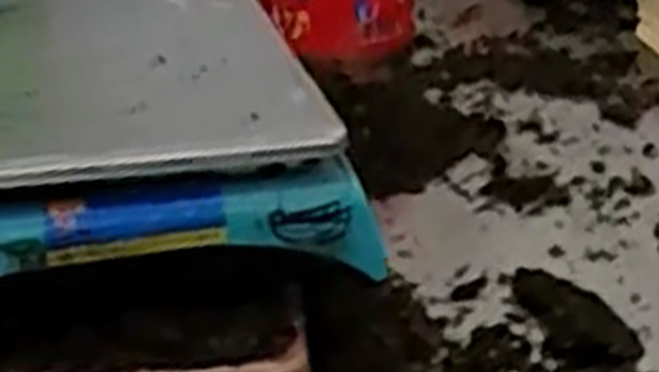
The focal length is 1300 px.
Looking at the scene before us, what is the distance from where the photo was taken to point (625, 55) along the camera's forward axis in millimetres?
1272

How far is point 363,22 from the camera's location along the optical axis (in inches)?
51.71

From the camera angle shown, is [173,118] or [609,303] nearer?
[173,118]

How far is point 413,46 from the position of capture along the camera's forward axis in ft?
4.30

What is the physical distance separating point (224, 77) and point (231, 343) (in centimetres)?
16.7

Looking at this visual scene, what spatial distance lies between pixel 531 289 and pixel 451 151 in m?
0.23

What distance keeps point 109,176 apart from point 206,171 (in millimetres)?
49

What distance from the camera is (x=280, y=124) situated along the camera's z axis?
0.72 meters

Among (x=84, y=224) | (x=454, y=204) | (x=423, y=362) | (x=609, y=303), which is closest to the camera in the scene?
(x=84, y=224)

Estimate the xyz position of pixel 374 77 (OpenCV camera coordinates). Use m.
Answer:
(0.044, -0.106, 1.267)

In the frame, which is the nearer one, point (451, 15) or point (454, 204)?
point (454, 204)

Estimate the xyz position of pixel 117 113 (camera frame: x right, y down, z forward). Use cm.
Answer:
(-11.6, -4.0, 71.6)

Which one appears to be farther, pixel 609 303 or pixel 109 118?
pixel 609 303

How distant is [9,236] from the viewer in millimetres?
663

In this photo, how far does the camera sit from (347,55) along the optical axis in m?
1.31

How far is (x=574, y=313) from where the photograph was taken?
0.83m

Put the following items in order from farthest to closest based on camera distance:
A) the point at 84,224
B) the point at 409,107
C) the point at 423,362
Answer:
the point at 409,107 → the point at 423,362 → the point at 84,224

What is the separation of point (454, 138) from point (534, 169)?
74 mm

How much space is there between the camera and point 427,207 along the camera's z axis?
1.00 metres

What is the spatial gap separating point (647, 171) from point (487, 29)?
1.317 ft

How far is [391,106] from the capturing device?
116.2 cm

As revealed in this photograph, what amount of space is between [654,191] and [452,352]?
29.2 cm

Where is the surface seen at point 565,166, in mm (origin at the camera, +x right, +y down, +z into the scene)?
(193, -16, 1055)
